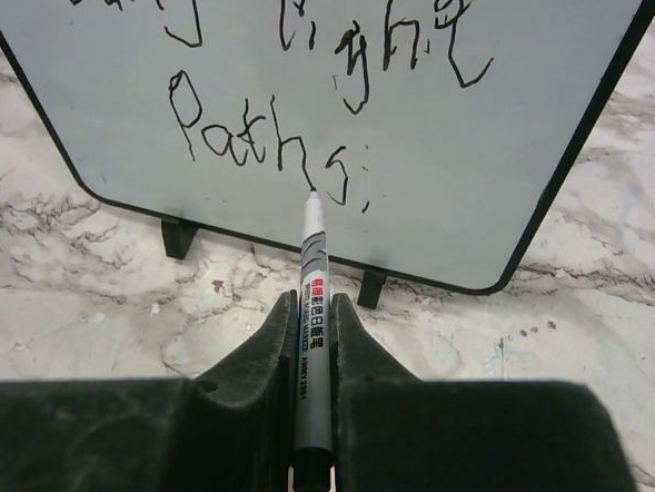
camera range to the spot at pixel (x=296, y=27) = 0.179 meters.
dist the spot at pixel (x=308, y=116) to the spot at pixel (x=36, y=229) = 0.255 meters.
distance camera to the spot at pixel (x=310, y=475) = 0.088 meters.
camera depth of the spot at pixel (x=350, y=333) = 0.107 meters.
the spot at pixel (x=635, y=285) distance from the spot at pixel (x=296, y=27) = 0.267 meters.
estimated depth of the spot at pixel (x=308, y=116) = 0.209 meters.
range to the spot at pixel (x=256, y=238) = 0.294 meters.
